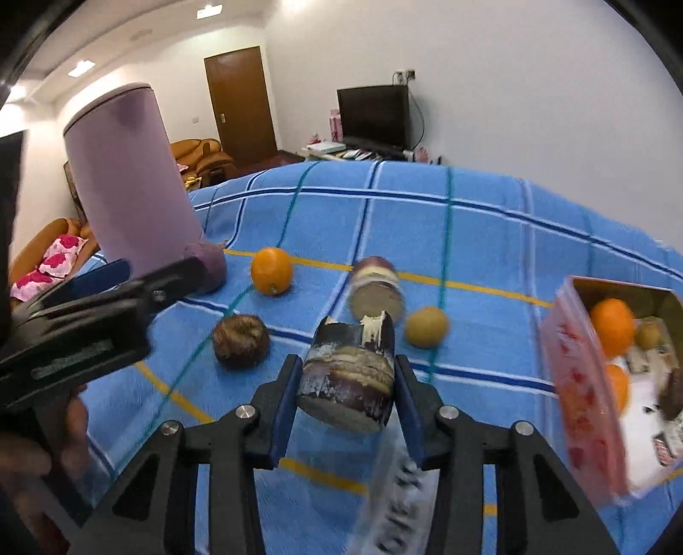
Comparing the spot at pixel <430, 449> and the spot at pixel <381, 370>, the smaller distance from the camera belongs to the spot at pixel <430, 449>.
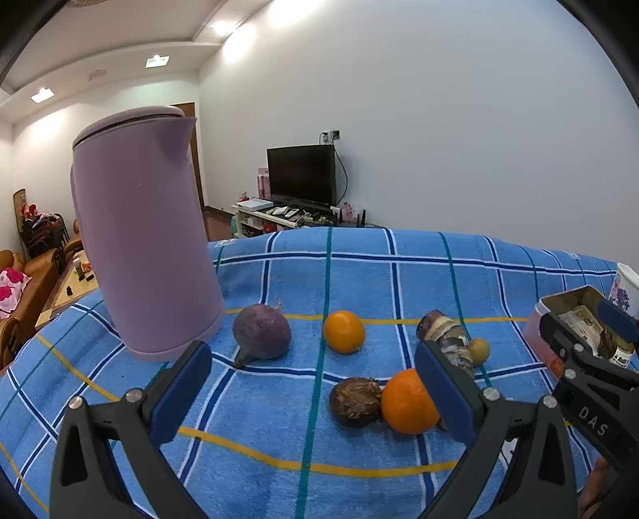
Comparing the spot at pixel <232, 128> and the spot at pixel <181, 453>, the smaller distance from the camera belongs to the spot at pixel <181, 453>.
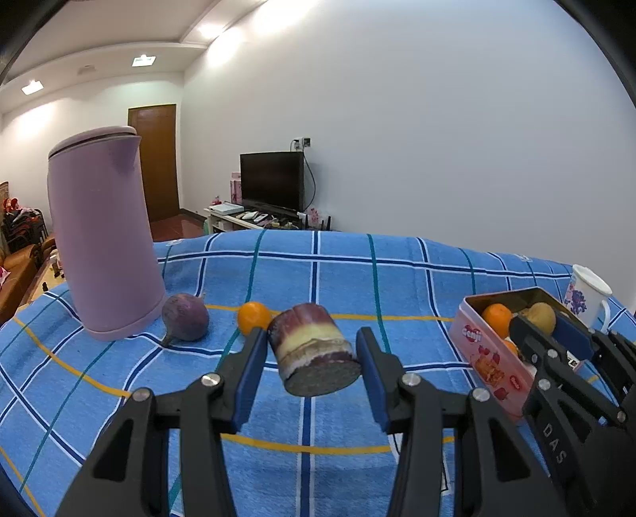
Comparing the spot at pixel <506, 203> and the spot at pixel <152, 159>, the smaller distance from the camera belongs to the spot at pixel <506, 203>.
